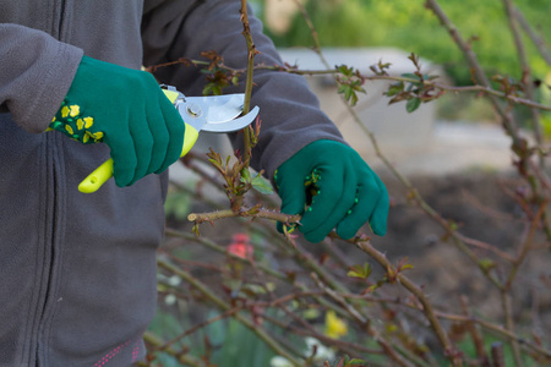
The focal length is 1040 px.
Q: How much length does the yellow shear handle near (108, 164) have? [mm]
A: Lengthwise, the yellow shear handle near (108, 164) comes in at around 126 mm.
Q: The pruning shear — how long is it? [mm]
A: The estimate for the length of the pruning shear is 202 mm.
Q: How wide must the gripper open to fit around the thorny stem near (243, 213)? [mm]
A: A grasp on the thorny stem near (243, 213) requires a jaw opening of about 8 mm.
